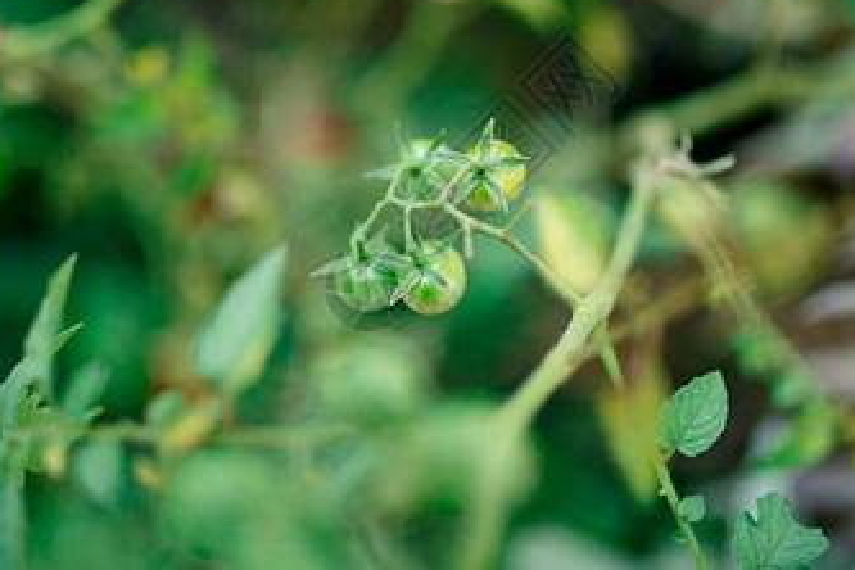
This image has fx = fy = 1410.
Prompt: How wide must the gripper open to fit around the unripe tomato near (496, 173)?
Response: 14 mm

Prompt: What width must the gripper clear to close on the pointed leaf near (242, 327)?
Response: 19 mm

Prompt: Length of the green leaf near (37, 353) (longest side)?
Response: 44 mm

